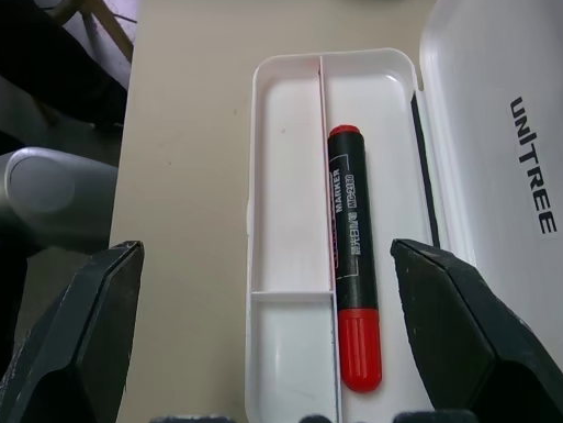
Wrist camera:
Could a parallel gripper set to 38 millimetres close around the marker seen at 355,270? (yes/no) yes
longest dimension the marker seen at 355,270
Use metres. About 0.126 metres, I think.
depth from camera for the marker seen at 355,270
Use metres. 0.189 metres or so.
